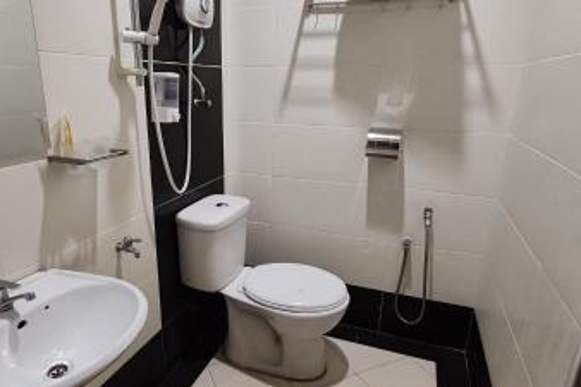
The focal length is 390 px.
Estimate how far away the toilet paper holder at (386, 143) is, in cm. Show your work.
Endpoints: (365, 143), (402, 143)
True span ≈ 16.6 cm
Span in pixels = 402 - 365 = 37 px
Distance = focal length × true span / span in pixels = 390 × 16.6 / 37 = 175.0 cm
